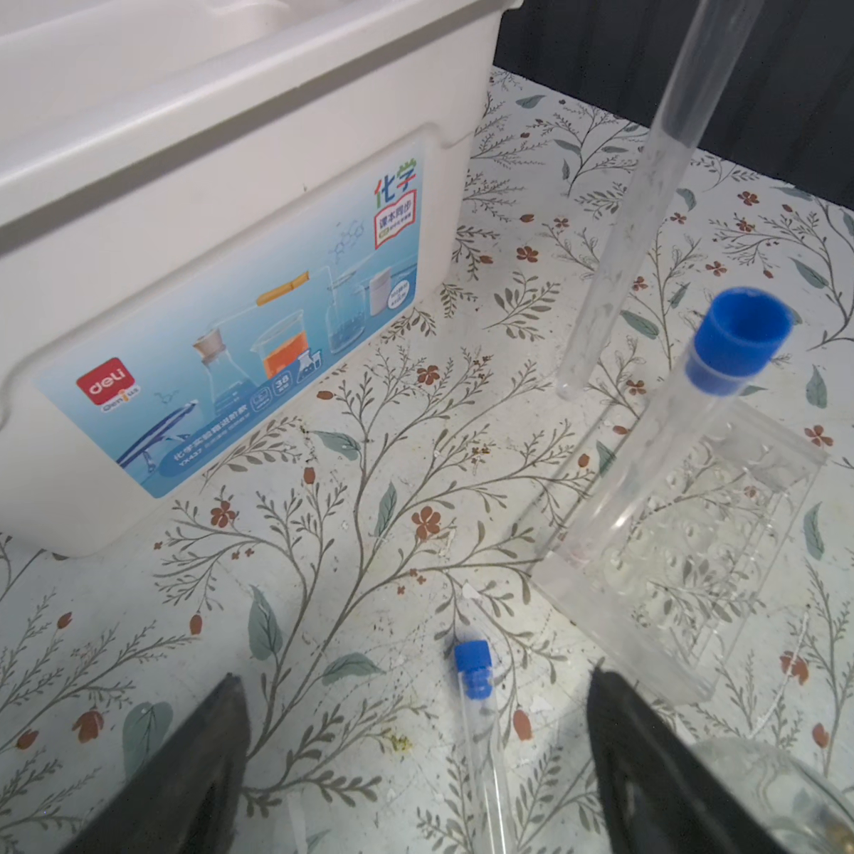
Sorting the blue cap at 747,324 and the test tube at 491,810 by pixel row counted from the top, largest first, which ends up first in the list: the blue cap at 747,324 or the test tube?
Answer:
the test tube
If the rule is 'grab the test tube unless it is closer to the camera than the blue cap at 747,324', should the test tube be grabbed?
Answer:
yes
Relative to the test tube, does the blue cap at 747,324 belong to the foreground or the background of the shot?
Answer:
the foreground
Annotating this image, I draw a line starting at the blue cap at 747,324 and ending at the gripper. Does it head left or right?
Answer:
left
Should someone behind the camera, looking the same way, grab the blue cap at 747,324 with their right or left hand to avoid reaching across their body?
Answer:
right
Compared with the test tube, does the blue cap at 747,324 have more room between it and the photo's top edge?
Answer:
no
